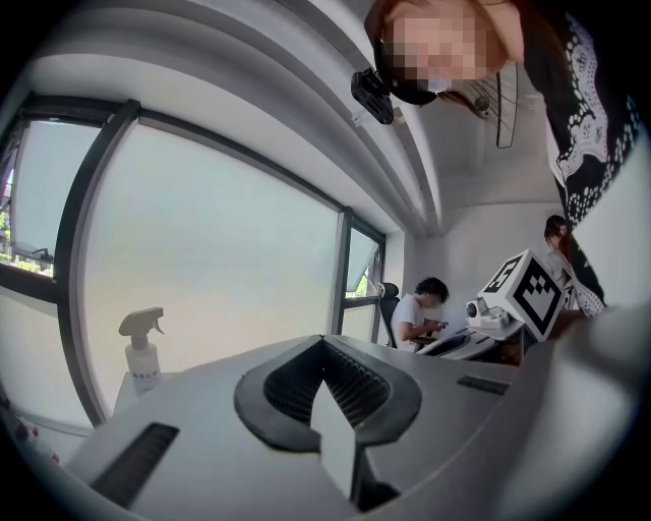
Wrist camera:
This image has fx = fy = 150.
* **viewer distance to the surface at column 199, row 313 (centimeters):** 60.5
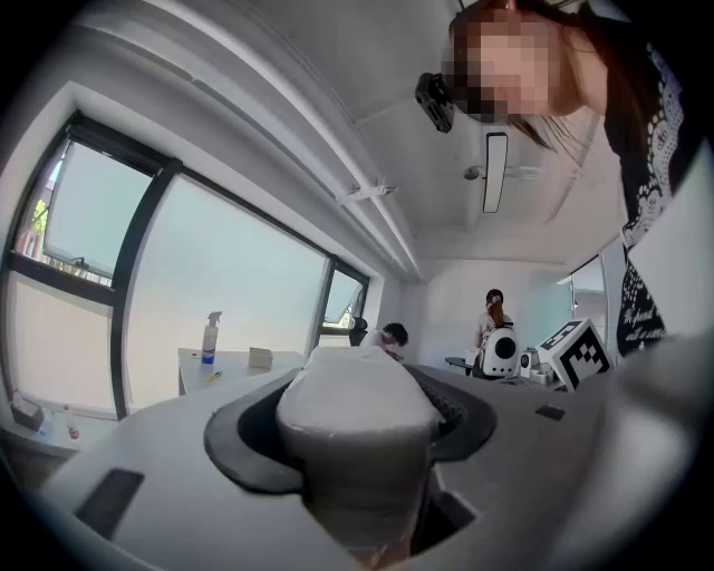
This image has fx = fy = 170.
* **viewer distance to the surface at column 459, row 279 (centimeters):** 273.1
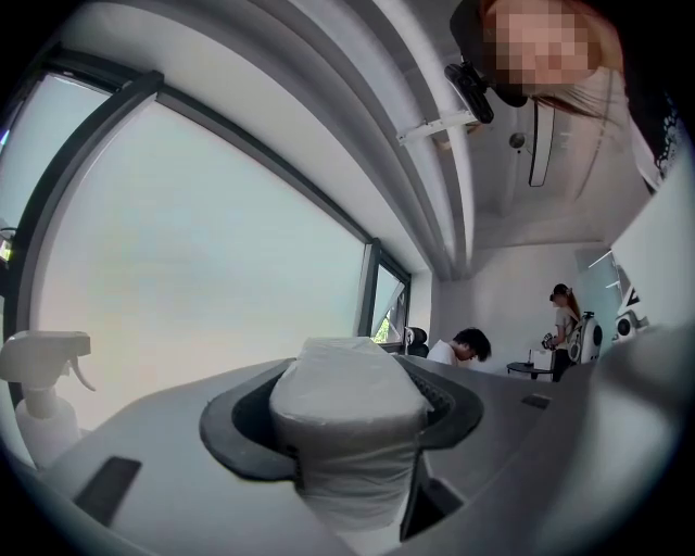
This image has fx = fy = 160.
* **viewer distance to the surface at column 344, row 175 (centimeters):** 74.5
